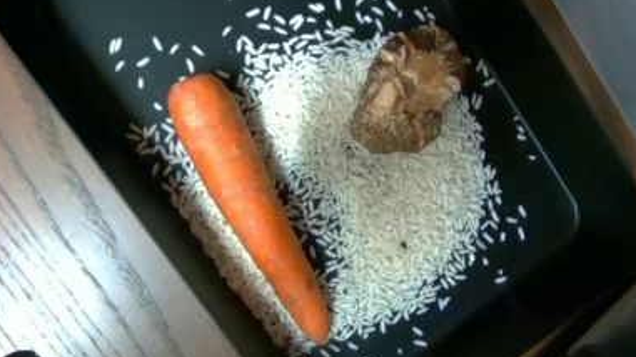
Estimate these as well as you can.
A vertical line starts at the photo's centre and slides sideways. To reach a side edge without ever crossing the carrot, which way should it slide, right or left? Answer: Right.
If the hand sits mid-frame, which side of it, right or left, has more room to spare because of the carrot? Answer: Right.
